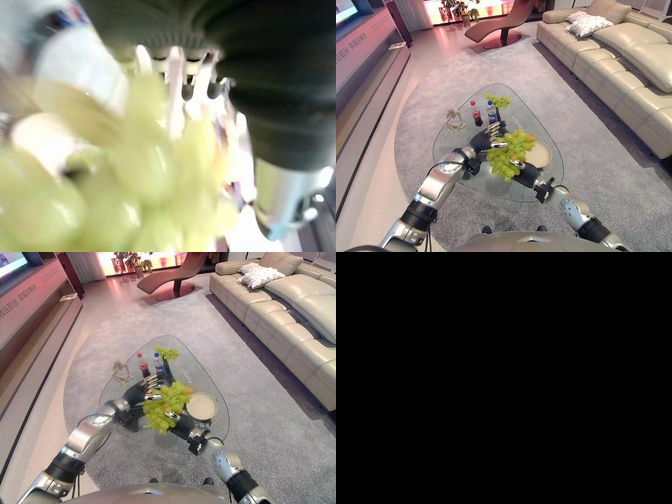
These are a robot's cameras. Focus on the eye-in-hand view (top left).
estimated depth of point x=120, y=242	6.5 centimeters
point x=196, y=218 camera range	7.9 centimeters
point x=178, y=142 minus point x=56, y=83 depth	-3.2 centimeters
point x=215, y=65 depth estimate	7.3 centimeters
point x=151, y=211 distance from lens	7.3 centimeters
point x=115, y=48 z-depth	10.1 centimeters
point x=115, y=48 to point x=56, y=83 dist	4.2 centimeters
